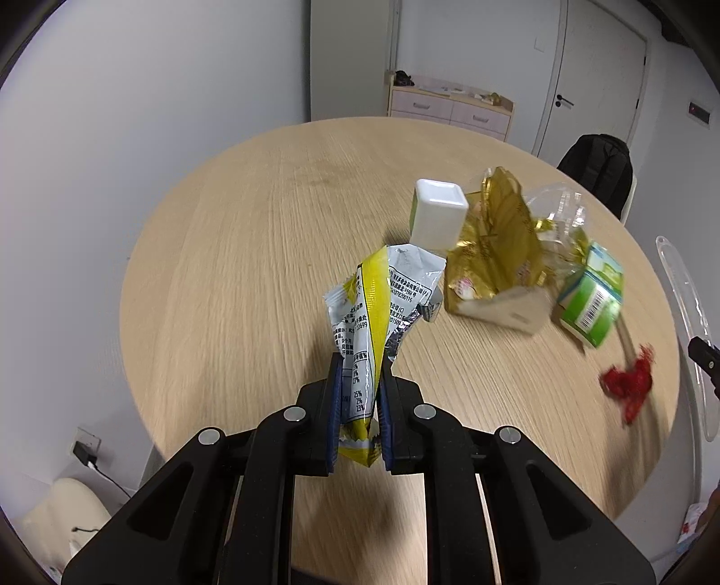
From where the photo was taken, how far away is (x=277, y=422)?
7.1 centimetres

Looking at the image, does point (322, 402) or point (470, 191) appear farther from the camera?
point (470, 191)

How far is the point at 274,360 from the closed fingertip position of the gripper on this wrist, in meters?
0.072

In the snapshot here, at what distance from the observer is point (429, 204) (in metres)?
0.196

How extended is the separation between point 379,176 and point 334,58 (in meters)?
1.176

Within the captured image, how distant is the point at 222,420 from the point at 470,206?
29.2 centimetres

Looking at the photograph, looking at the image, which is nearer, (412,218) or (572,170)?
(412,218)

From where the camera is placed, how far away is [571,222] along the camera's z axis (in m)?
0.192

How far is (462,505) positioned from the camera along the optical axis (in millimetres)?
42

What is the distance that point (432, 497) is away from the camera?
48 mm

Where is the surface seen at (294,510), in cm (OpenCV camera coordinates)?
(-3.4, 11.6, 11.5)

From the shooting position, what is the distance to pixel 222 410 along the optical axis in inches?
5.90

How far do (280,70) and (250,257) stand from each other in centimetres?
121.5

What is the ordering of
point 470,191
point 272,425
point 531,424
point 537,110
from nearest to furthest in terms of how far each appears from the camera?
1. point 272,425
2. point 531,424
3. point 470,191
4. point 537,110

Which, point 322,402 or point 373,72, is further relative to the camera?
point 373,72

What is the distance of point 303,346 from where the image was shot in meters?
0.184

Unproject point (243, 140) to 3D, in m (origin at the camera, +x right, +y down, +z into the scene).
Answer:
(-0.439, -0.601, 0.883)

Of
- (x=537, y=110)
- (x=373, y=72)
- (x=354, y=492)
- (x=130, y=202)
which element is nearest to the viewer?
(x=354, y=492)

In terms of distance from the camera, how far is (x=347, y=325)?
0.118 metres

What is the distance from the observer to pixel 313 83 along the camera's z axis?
1.091 meters

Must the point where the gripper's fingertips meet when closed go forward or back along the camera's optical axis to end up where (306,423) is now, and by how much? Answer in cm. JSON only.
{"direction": "back", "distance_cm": 5.7}

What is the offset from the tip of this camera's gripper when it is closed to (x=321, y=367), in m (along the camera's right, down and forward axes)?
(-0.023, 0.012, 0.044)

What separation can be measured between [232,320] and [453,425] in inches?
6.95

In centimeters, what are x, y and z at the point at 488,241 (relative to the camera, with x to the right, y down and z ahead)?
(12.6, -5.1, 24.0)

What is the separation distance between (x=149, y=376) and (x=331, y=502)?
0.156m

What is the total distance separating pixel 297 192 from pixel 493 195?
0.742 feet

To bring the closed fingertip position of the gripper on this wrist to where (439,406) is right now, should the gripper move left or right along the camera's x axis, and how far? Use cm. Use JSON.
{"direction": "right", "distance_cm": 5.2}
